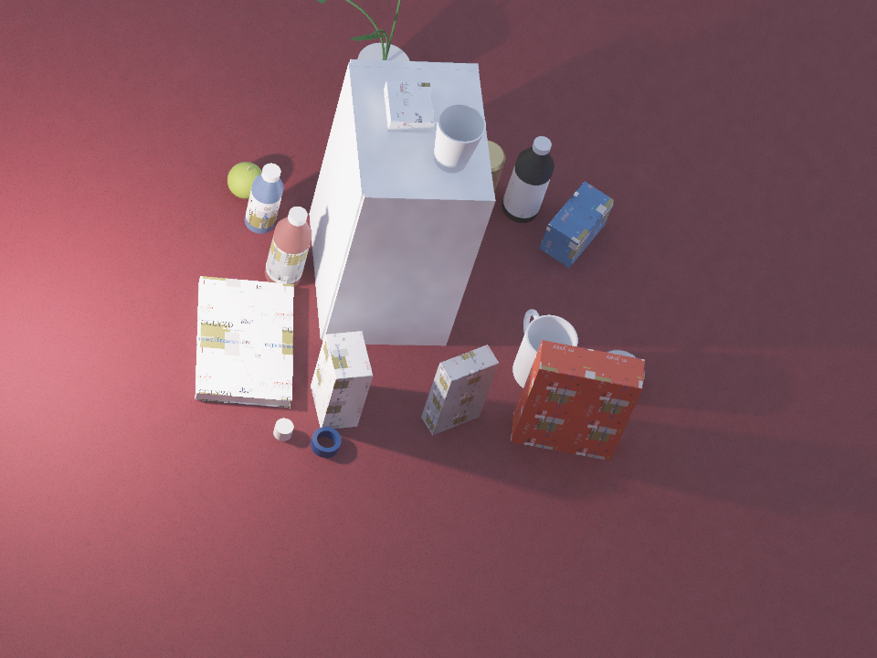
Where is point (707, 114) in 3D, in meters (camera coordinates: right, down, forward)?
(0.477, -0.380, 5.697)

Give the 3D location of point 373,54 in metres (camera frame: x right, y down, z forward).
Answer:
(-0.112, -0.472, 5.526)

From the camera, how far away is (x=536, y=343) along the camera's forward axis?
5.33 metres

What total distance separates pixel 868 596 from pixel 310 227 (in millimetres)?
1088

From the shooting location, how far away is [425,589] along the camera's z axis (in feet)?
16.63

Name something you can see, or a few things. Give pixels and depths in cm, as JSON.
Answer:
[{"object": "bottle", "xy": [289, 249], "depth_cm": 523.3}]

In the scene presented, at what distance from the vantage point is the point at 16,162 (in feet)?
17.62

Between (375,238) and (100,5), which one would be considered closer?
(375,238)

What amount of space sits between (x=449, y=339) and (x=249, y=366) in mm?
350

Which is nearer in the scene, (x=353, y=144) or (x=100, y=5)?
(x=353, y=144)

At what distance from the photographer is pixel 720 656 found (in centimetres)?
510.1

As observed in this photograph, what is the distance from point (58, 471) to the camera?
5.06m

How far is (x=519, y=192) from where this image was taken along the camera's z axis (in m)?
5.43

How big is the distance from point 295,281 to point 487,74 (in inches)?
23.35

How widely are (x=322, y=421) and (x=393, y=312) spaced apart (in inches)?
8.48

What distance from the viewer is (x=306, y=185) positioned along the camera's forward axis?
5.45 metres

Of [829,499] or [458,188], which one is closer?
[458,188]

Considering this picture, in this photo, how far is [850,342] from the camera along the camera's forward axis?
5483mm
